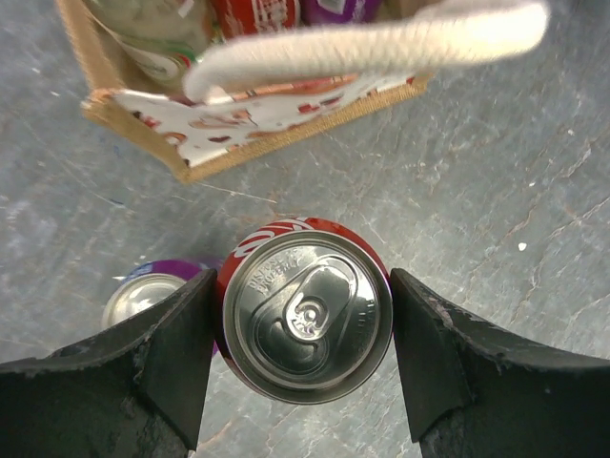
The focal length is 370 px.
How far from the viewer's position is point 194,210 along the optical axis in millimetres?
304

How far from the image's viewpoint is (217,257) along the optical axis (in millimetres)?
304

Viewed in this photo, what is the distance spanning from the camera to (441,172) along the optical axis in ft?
1.040

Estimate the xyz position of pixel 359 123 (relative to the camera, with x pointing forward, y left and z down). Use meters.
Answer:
(0.314, -0.041, -0.088)

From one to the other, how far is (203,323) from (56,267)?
0.246 metres

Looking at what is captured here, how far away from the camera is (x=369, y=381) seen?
1.009 feet

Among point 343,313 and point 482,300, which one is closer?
point 343,313

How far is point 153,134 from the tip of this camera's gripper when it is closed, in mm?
126

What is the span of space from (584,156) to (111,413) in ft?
1.288

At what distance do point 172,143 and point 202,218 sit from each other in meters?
0.080

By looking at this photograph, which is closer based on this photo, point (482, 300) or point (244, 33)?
point (244, 33)

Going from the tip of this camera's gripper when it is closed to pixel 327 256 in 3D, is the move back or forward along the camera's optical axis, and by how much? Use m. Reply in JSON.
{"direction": "back", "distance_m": 0.028}

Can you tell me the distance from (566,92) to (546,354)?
13.70 inches

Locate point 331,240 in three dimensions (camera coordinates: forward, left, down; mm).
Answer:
(123, -7, 4)

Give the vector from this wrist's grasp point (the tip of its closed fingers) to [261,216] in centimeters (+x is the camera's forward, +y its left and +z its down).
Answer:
(15.7, 3.8, -2.9)

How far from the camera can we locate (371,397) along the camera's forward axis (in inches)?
12.09

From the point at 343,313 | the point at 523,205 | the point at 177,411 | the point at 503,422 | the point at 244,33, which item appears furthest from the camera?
the point at 523,205

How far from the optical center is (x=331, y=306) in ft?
0.390

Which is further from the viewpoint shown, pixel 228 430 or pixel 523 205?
pixel 523 205

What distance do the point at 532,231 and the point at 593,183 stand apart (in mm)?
71

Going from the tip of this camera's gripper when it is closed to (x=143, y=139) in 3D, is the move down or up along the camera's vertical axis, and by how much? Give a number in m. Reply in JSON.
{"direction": "up", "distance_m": 0.068}

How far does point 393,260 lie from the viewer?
31.2 cm

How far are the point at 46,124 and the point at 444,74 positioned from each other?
33.5 cm

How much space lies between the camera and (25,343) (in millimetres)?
292

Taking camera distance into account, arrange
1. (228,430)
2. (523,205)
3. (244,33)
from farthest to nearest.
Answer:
(523,205) → (228,430) → (244,33)

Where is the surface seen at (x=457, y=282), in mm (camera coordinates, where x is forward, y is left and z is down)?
(315, -125, 46)

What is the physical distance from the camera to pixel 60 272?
0.970 ft
